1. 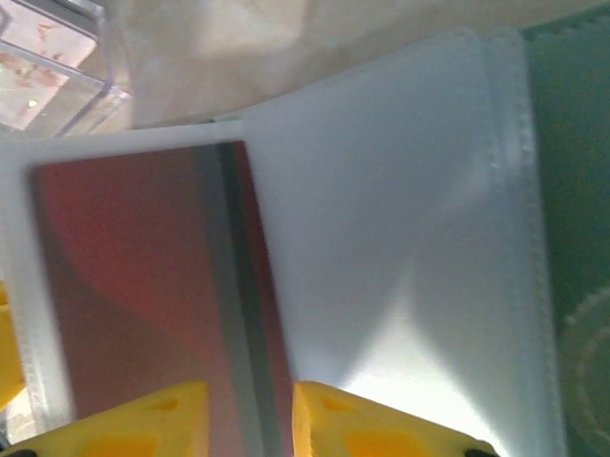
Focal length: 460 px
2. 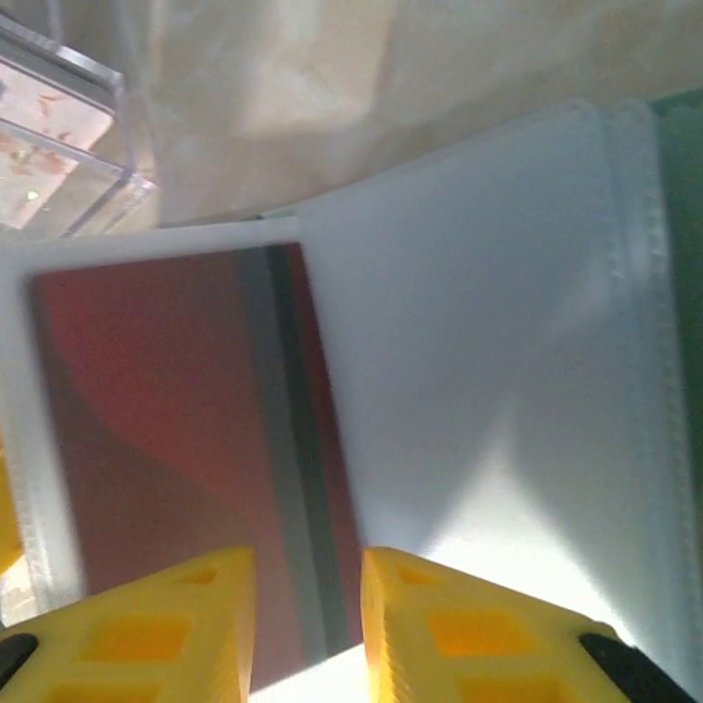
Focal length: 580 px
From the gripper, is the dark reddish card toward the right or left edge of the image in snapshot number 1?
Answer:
left
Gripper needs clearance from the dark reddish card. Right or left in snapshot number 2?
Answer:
right
